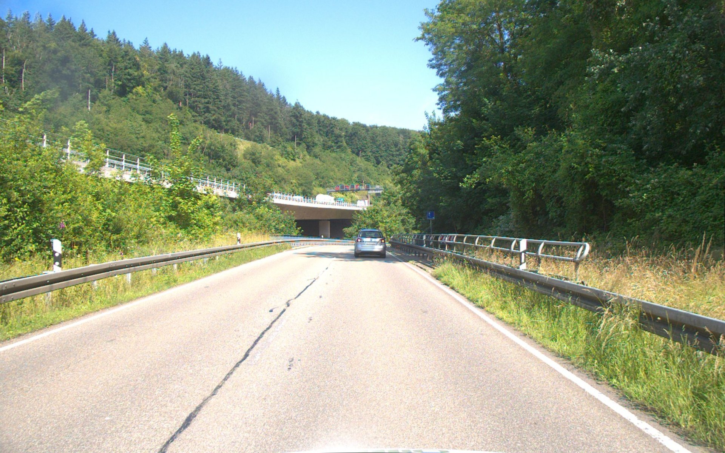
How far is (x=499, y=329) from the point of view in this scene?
31.4 ft

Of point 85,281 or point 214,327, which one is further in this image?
point 85,281

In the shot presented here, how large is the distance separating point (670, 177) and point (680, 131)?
2433 mm

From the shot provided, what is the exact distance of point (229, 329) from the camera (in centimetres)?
931

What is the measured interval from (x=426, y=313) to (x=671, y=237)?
26.5ft

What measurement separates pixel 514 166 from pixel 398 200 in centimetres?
5383

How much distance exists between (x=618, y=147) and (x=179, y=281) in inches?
513

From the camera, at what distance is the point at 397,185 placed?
75.5m

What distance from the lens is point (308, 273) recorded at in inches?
838

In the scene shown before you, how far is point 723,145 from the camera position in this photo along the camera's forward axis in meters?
16.6

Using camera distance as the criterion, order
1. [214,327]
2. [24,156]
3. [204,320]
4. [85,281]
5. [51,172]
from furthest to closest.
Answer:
[51,172]
[24,156]
[85,281]
[204,320]
[214,327]

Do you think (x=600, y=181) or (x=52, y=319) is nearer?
(x=52, y=319)

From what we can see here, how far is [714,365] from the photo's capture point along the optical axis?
4829 millimetres

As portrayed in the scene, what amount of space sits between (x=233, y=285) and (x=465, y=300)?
6467 millimetres

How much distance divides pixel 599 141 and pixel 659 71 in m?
2.54

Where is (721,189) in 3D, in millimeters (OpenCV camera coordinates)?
(8237, -744, 14218)

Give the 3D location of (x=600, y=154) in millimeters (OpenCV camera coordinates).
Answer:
(6862, -1917, 18038)

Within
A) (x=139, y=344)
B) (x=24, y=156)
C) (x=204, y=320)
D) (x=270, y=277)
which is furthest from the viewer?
(x=270, y=277)

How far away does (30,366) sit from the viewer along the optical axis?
6.73 m

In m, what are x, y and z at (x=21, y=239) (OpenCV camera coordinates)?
(-8.12, 0.37, 14.28)

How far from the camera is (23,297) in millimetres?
9396

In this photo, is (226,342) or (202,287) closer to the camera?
(226,342)

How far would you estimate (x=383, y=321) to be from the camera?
33.4ft
